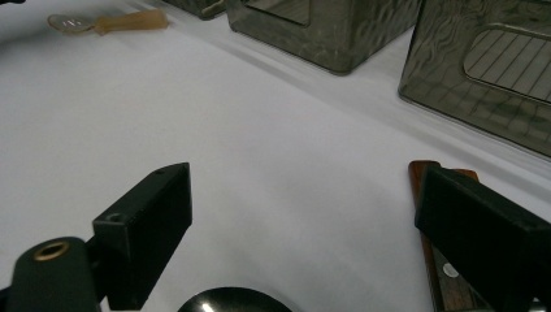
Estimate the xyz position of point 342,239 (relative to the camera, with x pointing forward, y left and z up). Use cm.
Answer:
(13.2, -3.2, -3.9)

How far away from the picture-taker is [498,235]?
64 millimetres

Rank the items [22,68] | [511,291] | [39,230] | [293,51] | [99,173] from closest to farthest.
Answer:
1. [511,291]
2. [39,230]
3. [99,173]
4. [293,51]
5. [22,68]

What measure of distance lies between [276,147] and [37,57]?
0.955 feet

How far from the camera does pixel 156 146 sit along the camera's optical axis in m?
0.19

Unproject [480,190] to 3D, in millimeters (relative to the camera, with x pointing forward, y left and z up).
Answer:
(73, -53, -9)

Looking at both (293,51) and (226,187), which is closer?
(226,187)

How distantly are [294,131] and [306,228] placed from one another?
6.9 cm

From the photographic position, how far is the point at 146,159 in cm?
18.1

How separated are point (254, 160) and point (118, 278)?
0.12 m

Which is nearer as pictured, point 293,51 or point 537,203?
point 537,203

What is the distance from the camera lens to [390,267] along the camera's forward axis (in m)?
0.12

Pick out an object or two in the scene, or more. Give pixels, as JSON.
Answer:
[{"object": "wood-handled utensil", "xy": [448, 273]}]

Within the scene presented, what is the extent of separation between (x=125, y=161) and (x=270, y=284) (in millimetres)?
123

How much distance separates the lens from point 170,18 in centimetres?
33.2

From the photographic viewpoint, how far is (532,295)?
2.41 inches

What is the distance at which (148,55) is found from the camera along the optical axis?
27.7 cm

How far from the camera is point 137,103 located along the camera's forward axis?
224 mm
